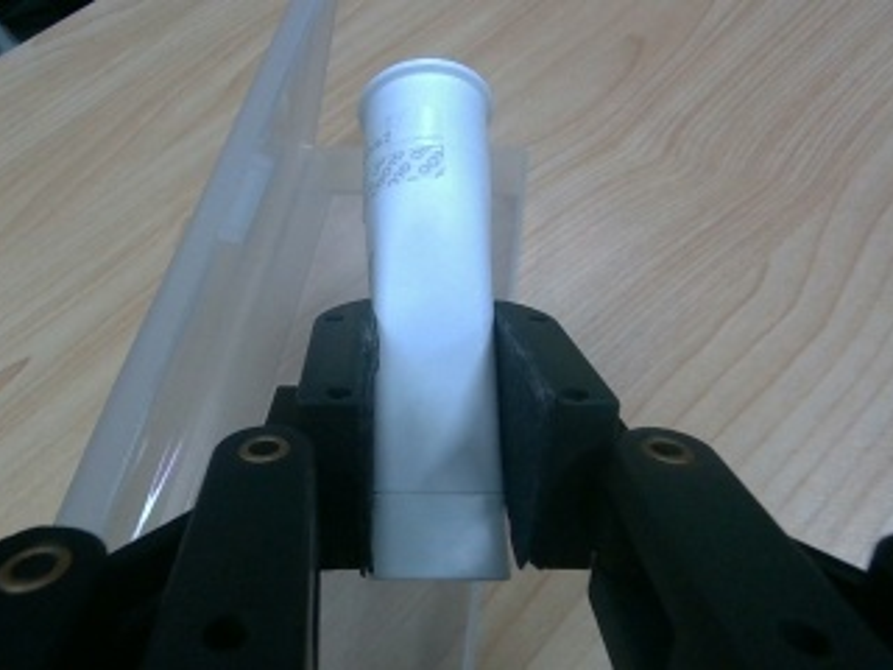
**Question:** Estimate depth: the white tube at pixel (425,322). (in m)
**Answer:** around 0.095 meters

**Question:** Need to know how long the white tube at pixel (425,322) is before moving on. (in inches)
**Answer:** around 3.4 inches

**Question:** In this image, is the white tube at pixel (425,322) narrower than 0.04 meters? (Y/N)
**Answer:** Y

